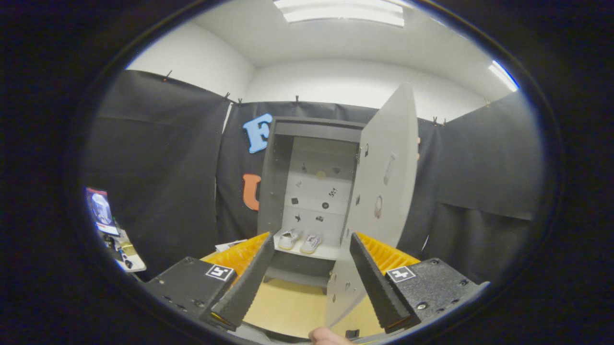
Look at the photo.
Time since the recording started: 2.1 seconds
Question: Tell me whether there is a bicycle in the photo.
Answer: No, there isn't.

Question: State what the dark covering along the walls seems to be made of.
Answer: It seems to be made of black fabric.

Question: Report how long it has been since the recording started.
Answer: It has been 2.1 seconds since the recording started.

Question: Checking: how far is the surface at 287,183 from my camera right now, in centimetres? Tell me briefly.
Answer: The surface at 287,183 sits 83.2 centimetres from the camera.

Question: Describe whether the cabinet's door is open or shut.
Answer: The cabinet's door is open.

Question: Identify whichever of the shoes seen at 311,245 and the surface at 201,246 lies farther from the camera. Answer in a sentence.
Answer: Measured from the camera, the farther of the shoes seen at 311,245 and the surface at 201,246 is the surface at 201,246.

